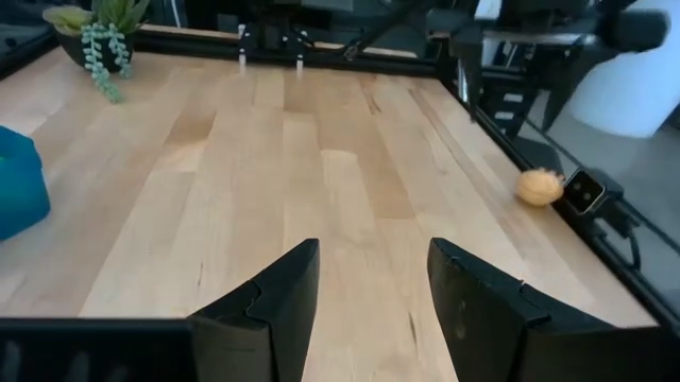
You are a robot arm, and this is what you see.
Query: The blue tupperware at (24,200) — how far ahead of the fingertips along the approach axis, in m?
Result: 0.16
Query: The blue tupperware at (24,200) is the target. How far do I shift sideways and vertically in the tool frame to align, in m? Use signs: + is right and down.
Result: -0.27, 0.04
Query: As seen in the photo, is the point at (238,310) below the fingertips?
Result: yes
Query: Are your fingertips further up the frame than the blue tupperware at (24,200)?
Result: no
